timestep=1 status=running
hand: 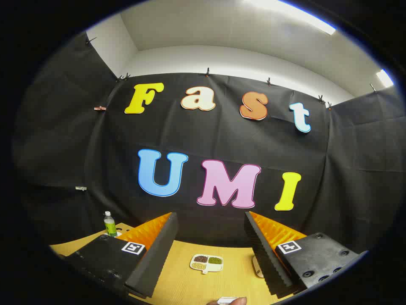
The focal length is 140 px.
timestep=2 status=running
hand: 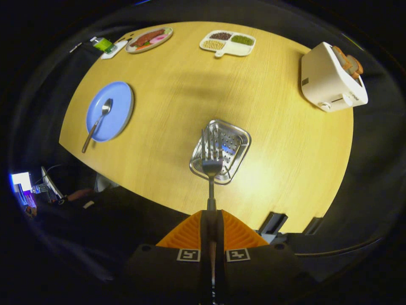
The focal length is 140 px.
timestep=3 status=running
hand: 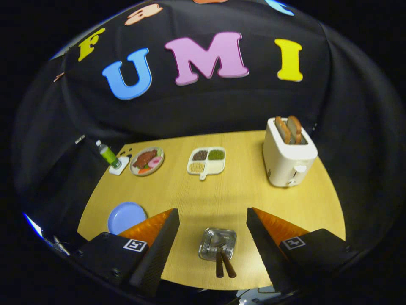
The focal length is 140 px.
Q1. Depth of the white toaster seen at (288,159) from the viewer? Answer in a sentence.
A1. That's 29.0 centimetres.

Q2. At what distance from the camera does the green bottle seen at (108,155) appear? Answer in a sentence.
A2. I'd estimate 64.4 centimetres.

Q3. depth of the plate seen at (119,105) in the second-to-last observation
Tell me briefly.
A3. 33.2 centimetres from the camera.

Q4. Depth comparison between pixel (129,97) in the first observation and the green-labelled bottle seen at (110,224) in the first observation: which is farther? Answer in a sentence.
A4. The more distant is pixel (129,97) in the first observation.

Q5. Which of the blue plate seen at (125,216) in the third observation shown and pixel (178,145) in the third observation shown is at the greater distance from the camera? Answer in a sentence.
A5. It would be pixel (178,145) in the third observation shown.

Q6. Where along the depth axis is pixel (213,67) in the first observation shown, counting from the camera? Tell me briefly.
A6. Depth: 98.1 centimetres.

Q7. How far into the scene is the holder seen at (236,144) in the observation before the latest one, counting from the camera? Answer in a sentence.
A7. I'd say 28.4 centimetres.

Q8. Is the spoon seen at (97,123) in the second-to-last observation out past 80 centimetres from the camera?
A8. Nope.

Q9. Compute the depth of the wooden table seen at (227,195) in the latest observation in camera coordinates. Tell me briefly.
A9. 42.5 centimetres.

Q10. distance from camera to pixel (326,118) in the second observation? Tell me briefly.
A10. Roughly 25.5 centimetres from the viewpoint.

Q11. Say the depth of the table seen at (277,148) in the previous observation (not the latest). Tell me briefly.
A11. About 28.3 centimetres.

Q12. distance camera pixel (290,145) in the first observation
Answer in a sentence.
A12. It's about 80.1 centimetres away.

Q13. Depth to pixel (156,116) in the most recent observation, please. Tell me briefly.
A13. Depth: 75.7 centimetres.

